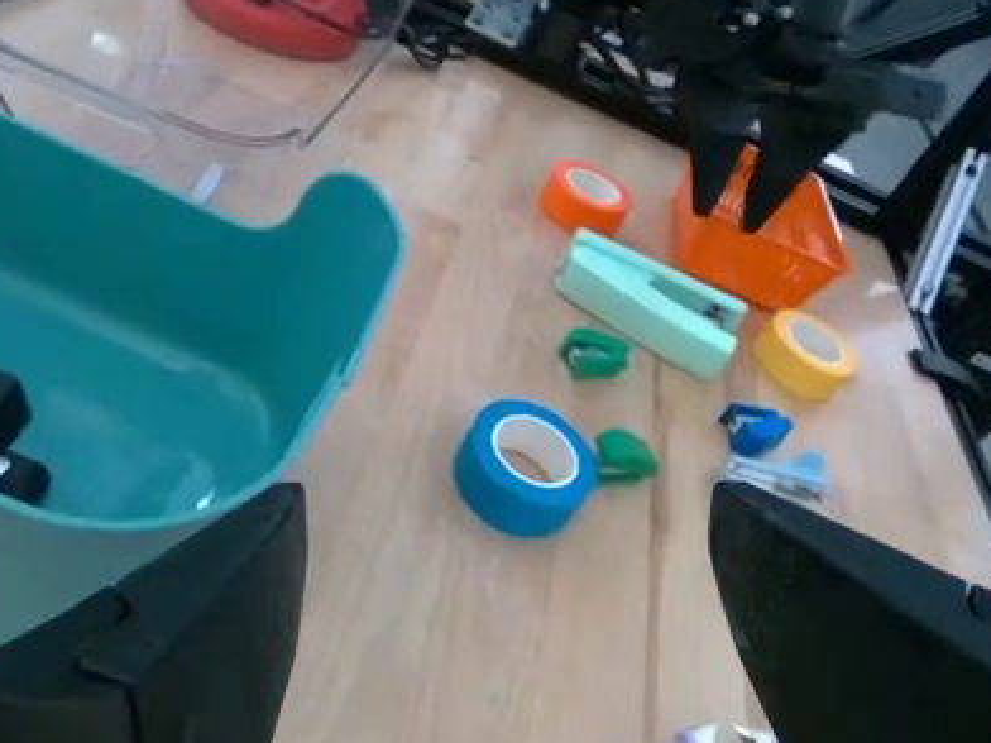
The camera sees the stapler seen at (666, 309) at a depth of 489 mm.
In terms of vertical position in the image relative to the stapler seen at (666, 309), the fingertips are further down.
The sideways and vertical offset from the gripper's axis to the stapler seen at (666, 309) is 130 mm right and 79 mm down.
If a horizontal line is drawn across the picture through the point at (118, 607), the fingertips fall above it.
